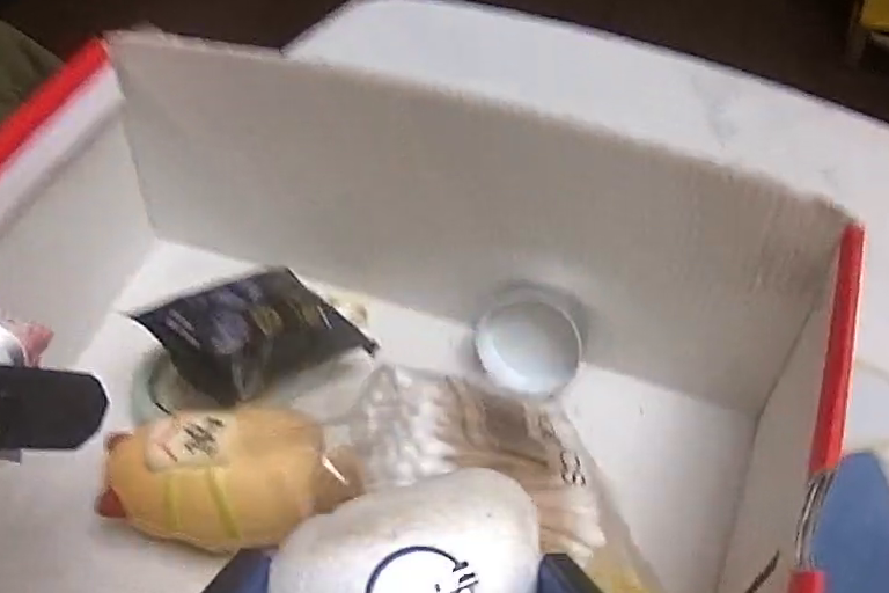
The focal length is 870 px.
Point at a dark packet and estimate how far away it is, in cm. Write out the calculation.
Pixel: (263, 328)
Opposite edges: (234, 280), (275, 383)
Size in pixels = sqrt((275 - 234)^2 + (383 - 280)^2) = 111 px
Physical size ≈ 3.9 cm
Distance = focal length * physical size / size in pixels = 870 * 3.9 / 111 = 30.6 cm
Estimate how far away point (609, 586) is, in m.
0.238
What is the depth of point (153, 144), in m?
0.335
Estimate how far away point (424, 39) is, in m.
0.477
